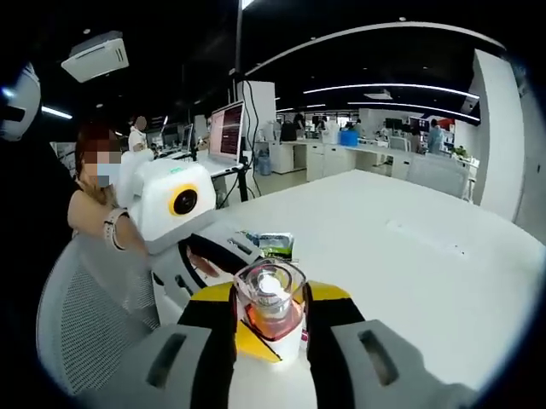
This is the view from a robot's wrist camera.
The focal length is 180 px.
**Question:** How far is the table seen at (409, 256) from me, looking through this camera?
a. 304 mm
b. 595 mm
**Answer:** a. 304 mm

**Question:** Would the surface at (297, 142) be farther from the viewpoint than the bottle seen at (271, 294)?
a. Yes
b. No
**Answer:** a. Yes

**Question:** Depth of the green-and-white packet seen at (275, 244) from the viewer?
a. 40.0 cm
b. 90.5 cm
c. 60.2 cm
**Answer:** a. 40.0 cm

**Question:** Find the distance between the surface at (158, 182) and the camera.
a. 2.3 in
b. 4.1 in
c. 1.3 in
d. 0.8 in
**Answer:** b. 4.1 in

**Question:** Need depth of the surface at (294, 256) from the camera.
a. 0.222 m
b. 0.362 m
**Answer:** b. 0.362 m

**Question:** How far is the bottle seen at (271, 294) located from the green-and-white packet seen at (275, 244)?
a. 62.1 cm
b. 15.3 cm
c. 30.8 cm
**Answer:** c. 30.8 cm

